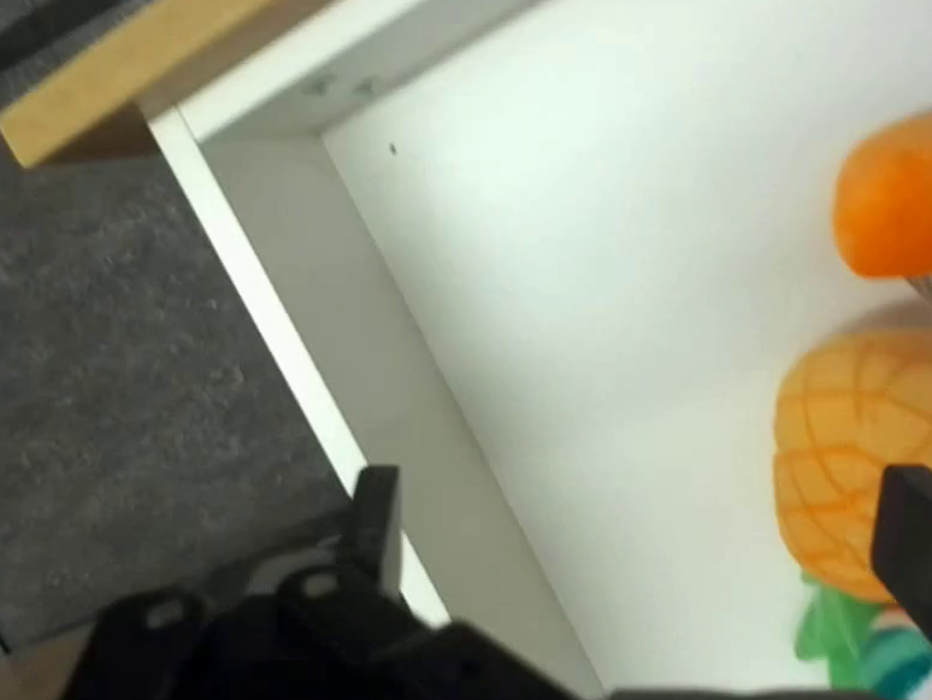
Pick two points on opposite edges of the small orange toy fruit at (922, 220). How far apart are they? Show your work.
True size ≈ 5.4 cm
Opposite edges: (922, 113), (922, 280)
Apparent size = 280 - 113 = 167 px
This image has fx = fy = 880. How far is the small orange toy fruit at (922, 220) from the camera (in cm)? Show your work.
Depth = focal length * true size / apparent size = 880 * 5.4 / 167 = 28.5 cm
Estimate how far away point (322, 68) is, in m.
0.280
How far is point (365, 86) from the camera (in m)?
0.327
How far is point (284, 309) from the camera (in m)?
0.300
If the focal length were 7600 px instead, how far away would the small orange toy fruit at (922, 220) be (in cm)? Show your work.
Depth = focal length * true size / apparent size = 7600 * 5.4 / 167 = 245.7 cm
